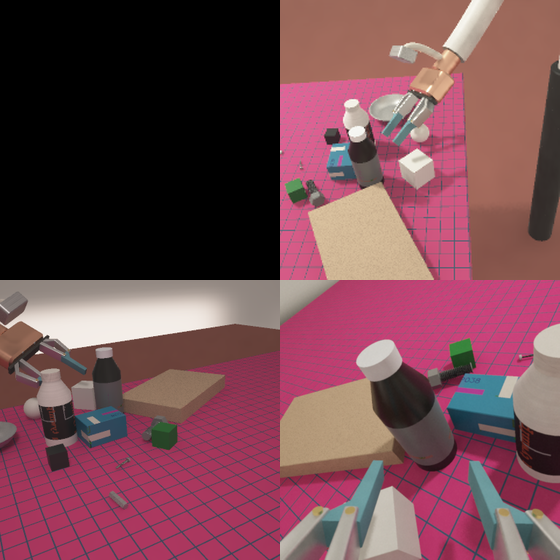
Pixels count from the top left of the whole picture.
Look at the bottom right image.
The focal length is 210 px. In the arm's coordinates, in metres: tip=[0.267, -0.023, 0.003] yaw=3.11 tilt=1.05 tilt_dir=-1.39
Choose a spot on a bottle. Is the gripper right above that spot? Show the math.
Bottle: at (407, 406)
Going straight down, the gripper lands at: (452, 504)
Gap right in the picture ≈ -0.005 m
Gap up in the picture ≈ 0.041 m
Picture right, in the arm's axes = (cos(yaw), sin(yaw)) = (cos(3.11), sin(3.11)) = (-1.000, 0.032)
Picture up, in the arm's axes = (-sin(yaw), cos(yaw)) = (-0.032, -1.000)
Move = gap right * picture right + gap up * picture up = -0.005 * (-1.000, 0.032) + 0.041 * (-0.032, -1.000) = (0.004, -0.041) m
Target = tip + move = (0.267, -0.023) + (0.004, -0.041) = (0.271, -0.064) m
Distance to move = sqrt(0.004^2 + (-0.041)^2) = 0.041 m
Lined up (within 0.02 m)? 0.041 >= 0.02, so no
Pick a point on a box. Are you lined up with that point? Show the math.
Box: at (484, 406)
Going straight down, the gripper lands at: (452, 504)
Gap right in the picture ≈ 0.050 m
Gap up in the picture ≈ 0.076 m
Picture right, in the arm's axes = (cos(yaw), sin(yaw)) = (cos(3.11), sin(3.11)) = (-1.000, 0.032)
Picture up, in the arm's axes = (-sin(yaw), cos(yaw)) = (-0.032, -1.000)
Move = gap right * picture right + gap up * picture up = 0.050 * (-1.000, 0.032) + 0.076 * (-0.032, -1.000) = (-0.052, -0.074) m
Target = tip + move = (0.267, -0.023) + (-0.052, -0.074) = (0.215, -0.097) m
Distance to move = sqrt((-0.052)^2 + (-0.074)^2) = 0.090 m
Lined up (within 0.02 m)? 0.090 >= 0.02, so no
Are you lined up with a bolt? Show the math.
Bolt: at (446, 375)
Going straight down, the gripper lands at: (452, 504)
Gap right in the picture ≈ 0.011 m, ignoring height (the point only appears left of the landing spot because of the viewpoint)
Gap up in the picture ≈ 0.169 m
Picture right, in the arm's axes = (cos(yaw), sin(yaw)) = (cos(3.11), sin(3.11)) = (-1.000, 0.032)
Picture up, in the arm's axes = (-sin(yaw), cos(yaw)) = (-0.032, -1.000)
Move = gap right * picture right + gap up * picture up = 0.011 * (-1.000, 0.032) + 0.169 * (-0.032, -1.000) = (-0.016, -0.169) m
Target = tip + move = (0.267, -0.023) + (-0.016, -0.169) = (0.251, -0.192) m
Distance to move = sqrt((-0.016)^2 + (-0.169)^2) = 0.170 m
Lined up (within 0.02 m)? 0.170 >= 0.02, so no
